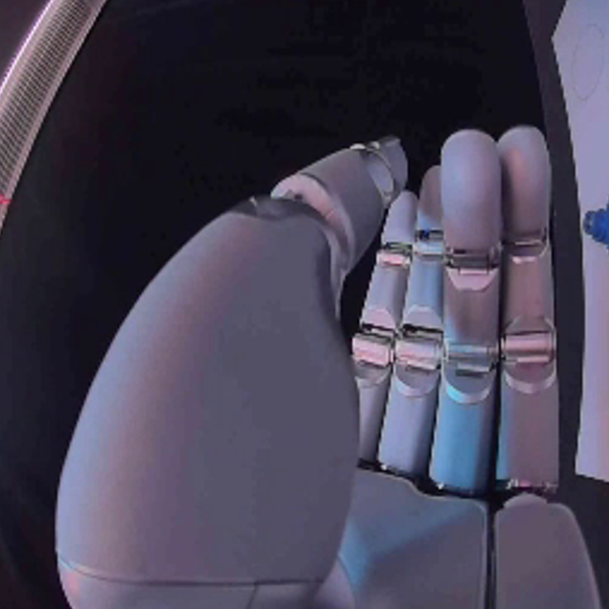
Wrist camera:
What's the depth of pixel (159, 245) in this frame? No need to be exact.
Roughly 72 cm.
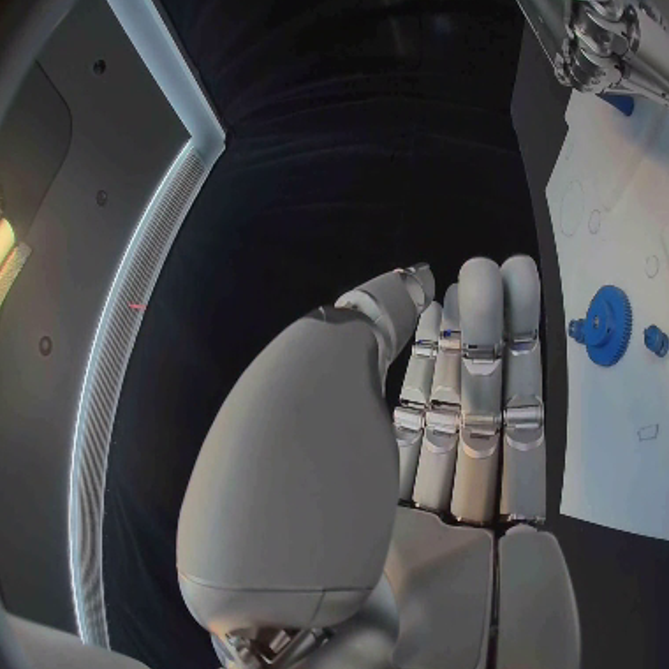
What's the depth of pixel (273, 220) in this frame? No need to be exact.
Roughly 90 cm.
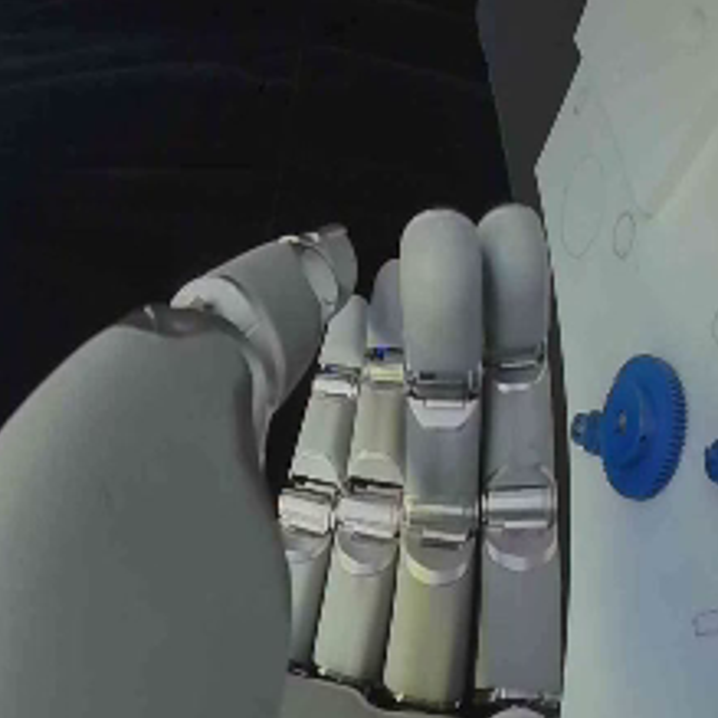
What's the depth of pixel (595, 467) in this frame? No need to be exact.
Roughly 28 cm.
